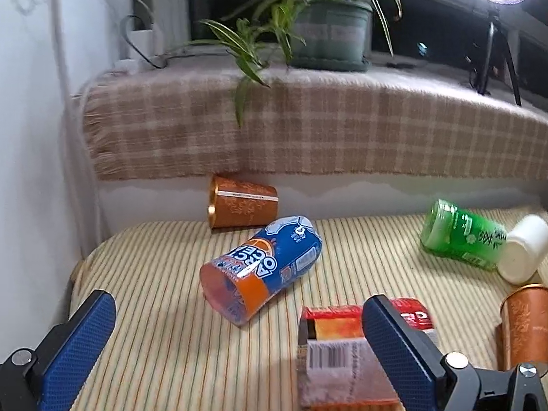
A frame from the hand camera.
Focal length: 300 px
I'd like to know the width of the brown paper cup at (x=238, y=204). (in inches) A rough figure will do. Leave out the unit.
2

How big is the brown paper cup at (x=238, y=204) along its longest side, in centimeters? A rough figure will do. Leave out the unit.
9

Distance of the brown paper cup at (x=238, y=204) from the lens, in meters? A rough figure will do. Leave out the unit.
0.37

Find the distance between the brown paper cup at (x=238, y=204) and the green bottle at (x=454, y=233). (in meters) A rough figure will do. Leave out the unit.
0.28

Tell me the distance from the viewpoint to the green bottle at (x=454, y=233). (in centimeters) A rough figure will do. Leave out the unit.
30

